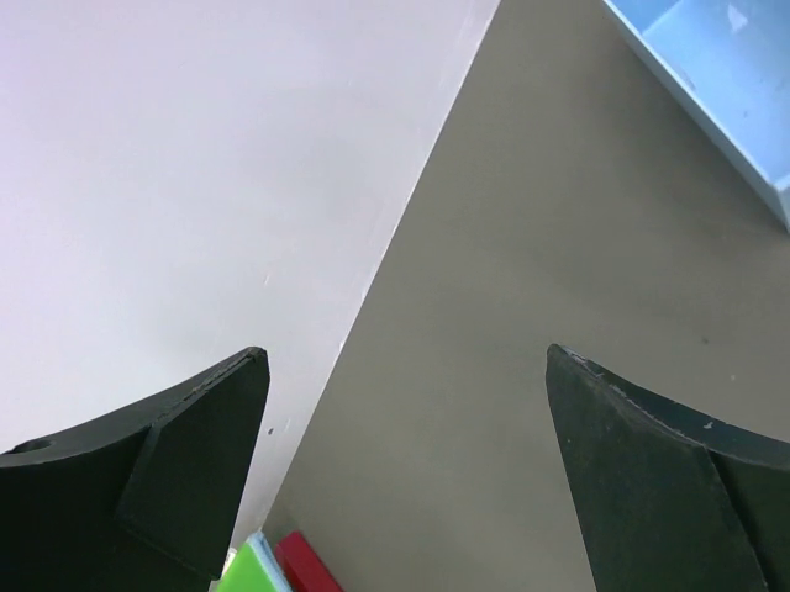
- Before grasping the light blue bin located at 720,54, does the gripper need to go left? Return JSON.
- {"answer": false}
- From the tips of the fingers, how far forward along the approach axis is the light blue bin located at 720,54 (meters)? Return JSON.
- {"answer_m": 0.207}
